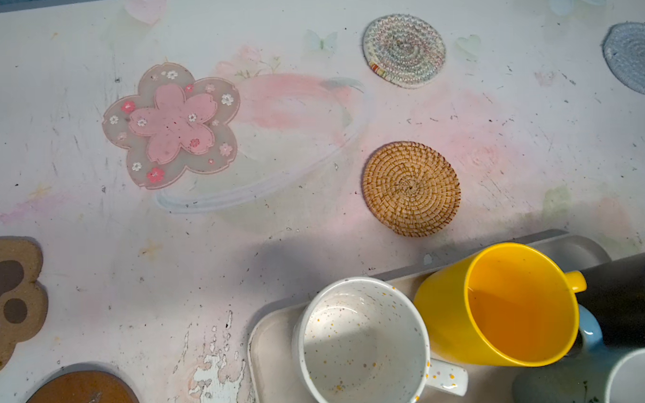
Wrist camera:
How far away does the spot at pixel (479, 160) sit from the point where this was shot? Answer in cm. 39.6
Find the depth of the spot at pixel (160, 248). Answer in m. 0.306
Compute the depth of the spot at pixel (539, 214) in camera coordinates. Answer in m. 0.380
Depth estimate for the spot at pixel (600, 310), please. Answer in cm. 27.7
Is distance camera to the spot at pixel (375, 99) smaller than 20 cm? No.
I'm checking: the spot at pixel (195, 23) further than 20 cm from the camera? Yes.
